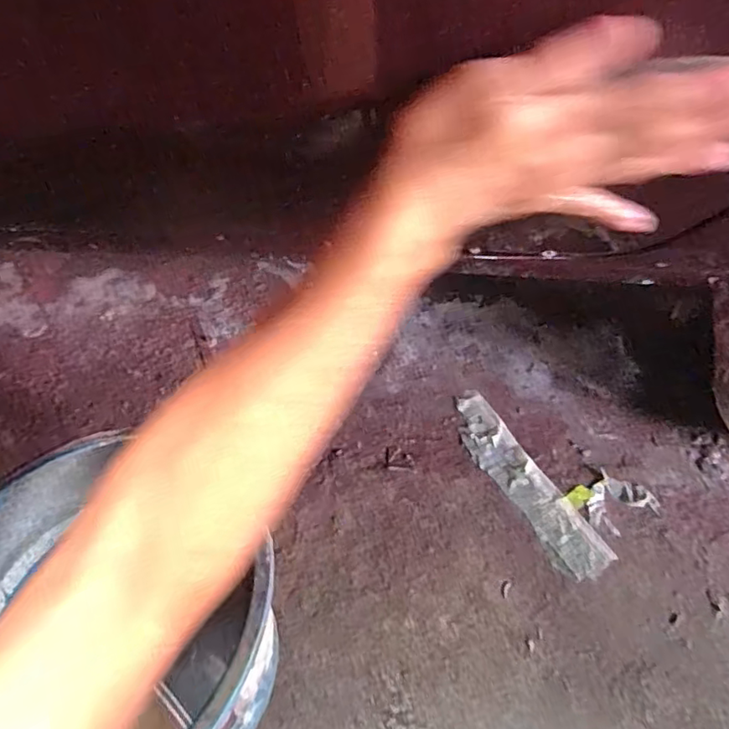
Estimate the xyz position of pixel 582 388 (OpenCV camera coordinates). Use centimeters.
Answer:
(29.0, 3.0, 74.0)

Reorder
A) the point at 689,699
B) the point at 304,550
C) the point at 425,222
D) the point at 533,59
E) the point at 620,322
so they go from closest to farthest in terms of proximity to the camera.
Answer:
the point at 533,59 < the point at 425,222 < the point at 689,699 < the point at 304,550 < the point at 620,322

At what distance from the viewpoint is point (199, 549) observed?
26.0 cm

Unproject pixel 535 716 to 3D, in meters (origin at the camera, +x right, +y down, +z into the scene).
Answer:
(0.159, 0.322, 0.550)

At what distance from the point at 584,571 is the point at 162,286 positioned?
70.9 centimetres

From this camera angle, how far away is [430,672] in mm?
584

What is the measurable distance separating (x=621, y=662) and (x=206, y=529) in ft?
1.611

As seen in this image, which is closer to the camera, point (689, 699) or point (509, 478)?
point (689, 699)

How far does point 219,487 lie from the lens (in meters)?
0.267

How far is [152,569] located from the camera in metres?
0.256

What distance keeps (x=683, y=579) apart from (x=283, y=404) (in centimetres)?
53.8

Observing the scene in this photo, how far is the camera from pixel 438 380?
0.776m

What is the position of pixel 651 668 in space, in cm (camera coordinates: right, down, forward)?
(27.7, 28.9, 56.2)

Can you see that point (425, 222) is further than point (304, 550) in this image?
No

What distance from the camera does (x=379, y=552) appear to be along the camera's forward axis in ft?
2.164

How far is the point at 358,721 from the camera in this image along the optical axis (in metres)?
0.567

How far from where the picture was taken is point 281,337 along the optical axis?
0.921ft

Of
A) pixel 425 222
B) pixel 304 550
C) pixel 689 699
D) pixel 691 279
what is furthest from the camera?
pixel 304 550

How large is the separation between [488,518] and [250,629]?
0.344 metres

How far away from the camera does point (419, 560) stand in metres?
0.648

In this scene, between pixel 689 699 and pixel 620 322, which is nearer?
pixel 689 699

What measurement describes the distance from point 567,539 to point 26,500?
1.749 ft

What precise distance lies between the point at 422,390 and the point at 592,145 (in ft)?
1.690
